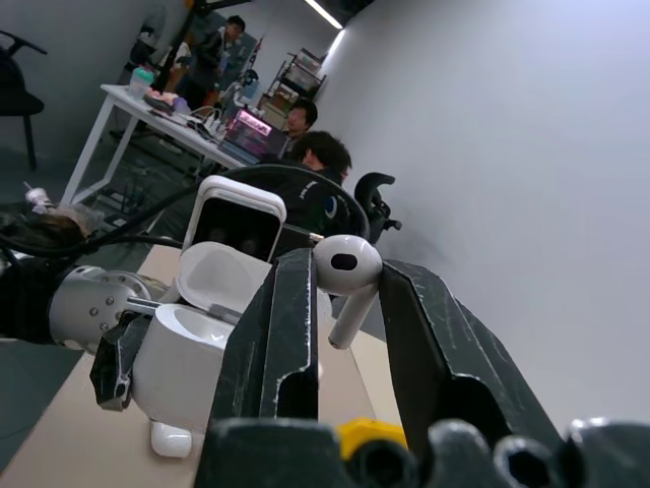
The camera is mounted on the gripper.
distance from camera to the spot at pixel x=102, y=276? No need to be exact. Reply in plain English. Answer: 27 cm or so.
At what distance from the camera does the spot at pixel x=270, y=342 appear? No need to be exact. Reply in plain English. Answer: Approximately 6 cm.
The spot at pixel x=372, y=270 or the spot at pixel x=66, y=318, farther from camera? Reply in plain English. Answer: The more distant is the spot at pixel x=66, y=318.
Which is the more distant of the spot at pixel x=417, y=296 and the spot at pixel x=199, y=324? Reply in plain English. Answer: The spot at pixel x=199, y=324 sits farther back.
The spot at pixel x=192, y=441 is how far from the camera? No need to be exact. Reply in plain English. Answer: Roughly 34 cm from the viewpoint.
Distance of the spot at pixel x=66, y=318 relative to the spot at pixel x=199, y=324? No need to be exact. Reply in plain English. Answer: Somewhere around 16 cm.
